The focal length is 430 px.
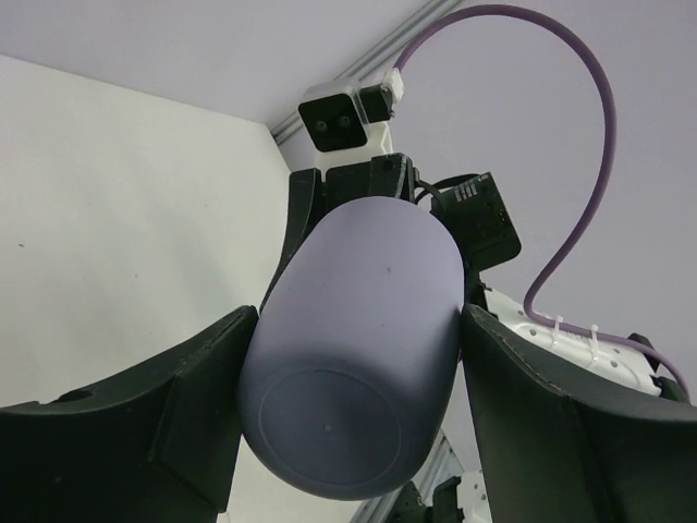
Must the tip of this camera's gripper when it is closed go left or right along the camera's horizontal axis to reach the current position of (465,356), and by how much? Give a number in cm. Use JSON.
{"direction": "right", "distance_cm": 3.5}

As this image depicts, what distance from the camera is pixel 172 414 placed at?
8.4 cm

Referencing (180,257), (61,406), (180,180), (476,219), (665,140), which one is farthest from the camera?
(665,140)

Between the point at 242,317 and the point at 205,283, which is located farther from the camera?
the point at 205,283

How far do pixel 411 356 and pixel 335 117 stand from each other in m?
0.22

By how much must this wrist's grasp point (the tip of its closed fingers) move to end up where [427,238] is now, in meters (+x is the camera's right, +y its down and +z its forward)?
(0.026, -0.028, 0.007)

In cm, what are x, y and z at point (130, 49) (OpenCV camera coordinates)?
(-29.9, -28.4, 56.1)

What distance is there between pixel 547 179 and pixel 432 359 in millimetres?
762

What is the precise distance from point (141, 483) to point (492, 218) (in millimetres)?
312

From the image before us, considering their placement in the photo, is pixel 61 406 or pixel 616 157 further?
pixel 616 157

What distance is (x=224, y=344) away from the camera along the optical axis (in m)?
0.12

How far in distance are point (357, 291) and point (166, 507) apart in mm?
66

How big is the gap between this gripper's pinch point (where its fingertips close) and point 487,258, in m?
0.23

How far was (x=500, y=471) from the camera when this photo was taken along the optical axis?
0.10 m

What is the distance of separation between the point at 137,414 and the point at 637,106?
86.0 cm

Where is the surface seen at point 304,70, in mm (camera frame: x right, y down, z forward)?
(-96, -369, 814)

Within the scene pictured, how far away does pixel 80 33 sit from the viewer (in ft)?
1.65

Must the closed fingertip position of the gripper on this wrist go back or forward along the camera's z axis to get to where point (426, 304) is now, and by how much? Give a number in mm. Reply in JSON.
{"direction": "back", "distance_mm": 24}

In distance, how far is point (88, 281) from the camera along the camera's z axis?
1.444ft

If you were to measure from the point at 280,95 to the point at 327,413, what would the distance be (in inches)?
33.50

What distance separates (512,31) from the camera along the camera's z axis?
0.77 meters

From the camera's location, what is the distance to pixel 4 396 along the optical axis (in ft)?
1.11

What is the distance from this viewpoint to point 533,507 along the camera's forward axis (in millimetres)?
84

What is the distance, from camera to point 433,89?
32.98 inches

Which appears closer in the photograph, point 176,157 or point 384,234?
point 384,234

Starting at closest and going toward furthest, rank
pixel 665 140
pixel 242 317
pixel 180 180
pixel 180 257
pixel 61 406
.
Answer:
pixel 61 406
pixel 242 317
pixel 180 257
pixel 180 180
pixel 665 140

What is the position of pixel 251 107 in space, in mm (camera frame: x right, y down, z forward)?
(-205, -308, 843)
